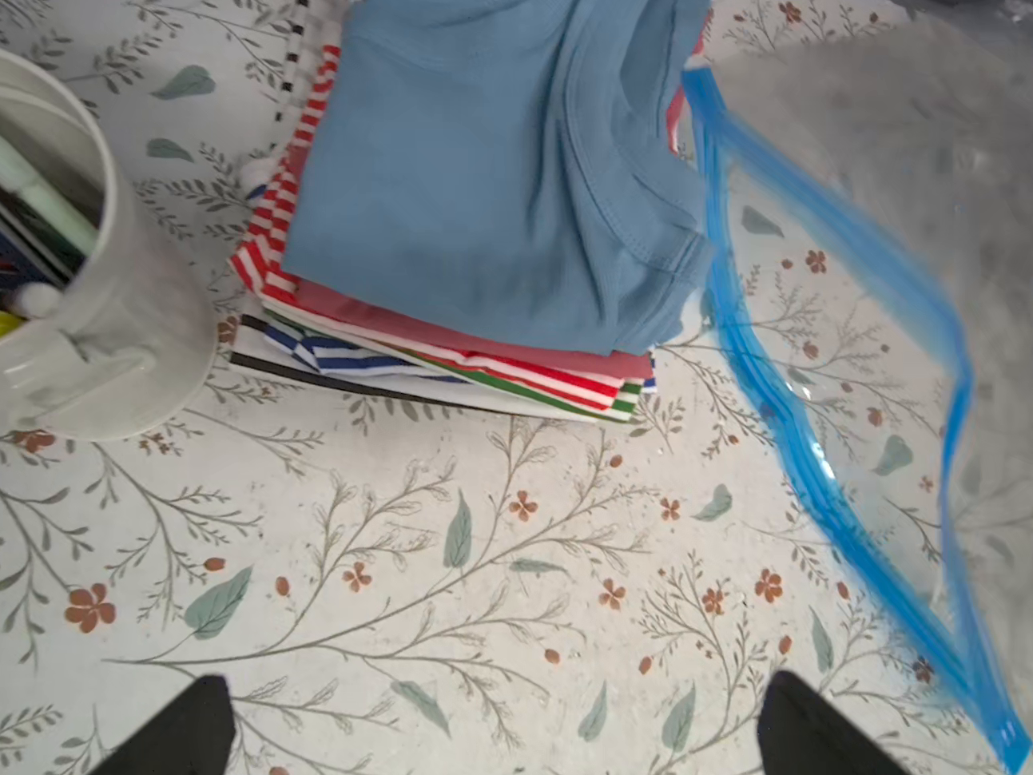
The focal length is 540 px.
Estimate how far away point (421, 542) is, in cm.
26.2
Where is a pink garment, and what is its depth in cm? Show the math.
Location: (326, 302)
Edge pixels: (296, 297), (652, 376)
Size in the image = sqrt((652 - 296)^2 + (376 - 297)^2) = 365 px
Actual size ≈ 17.0 cm
Depth = focal length * actual size / size in the image = 540 * 17.0 / 365 = 25.2 cm
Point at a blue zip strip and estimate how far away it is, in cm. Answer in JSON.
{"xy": [906, 288], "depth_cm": 36.6}
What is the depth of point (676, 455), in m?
0.302
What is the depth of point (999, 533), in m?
0.337
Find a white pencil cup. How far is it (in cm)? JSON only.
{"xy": [91, 375], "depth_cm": 16.7}
